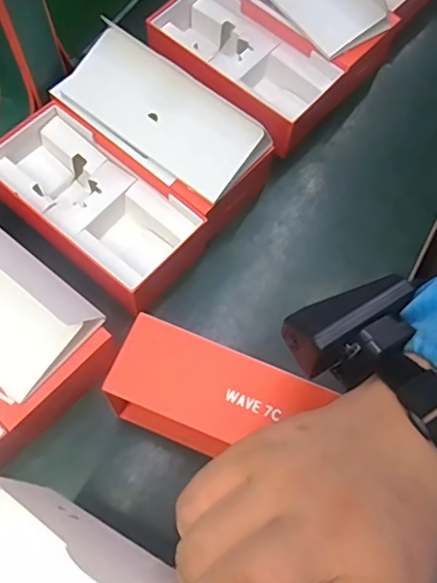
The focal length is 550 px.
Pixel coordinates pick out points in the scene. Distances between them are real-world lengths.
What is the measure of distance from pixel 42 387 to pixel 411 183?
15.32 inches

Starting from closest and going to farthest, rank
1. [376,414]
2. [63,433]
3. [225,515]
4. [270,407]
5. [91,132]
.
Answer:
[225,515] → [376,414] → [270,407] → [63,433] → [91,132]

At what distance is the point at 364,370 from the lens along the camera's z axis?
27.5cm

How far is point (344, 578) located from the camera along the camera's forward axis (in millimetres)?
188

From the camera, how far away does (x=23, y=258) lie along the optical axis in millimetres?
392

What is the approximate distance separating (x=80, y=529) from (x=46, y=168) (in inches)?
13.05

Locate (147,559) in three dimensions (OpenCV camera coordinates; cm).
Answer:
(-3.4, 12.7, 26.4)

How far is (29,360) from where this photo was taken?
365mm

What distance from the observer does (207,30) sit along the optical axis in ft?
1.83

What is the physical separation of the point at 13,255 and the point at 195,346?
14.7 cm

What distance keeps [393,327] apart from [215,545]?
14.0 centimetres

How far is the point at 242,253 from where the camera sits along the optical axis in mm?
492

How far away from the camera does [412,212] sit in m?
0.52

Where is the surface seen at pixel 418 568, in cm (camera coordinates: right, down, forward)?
(7.3, 10.1, 20.2)

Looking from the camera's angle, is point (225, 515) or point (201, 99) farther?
point (201, 99)

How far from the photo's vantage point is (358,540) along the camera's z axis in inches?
7.76

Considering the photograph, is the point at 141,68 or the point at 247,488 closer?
the point at 247,488

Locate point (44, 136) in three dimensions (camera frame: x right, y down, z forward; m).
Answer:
(-0.153, -0.137, 0.481)

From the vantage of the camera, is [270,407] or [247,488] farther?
[270,407]

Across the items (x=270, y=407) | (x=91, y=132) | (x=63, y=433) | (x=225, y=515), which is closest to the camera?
(x=225, y=515)

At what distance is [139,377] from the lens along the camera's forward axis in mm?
342

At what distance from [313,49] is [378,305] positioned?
335 mm
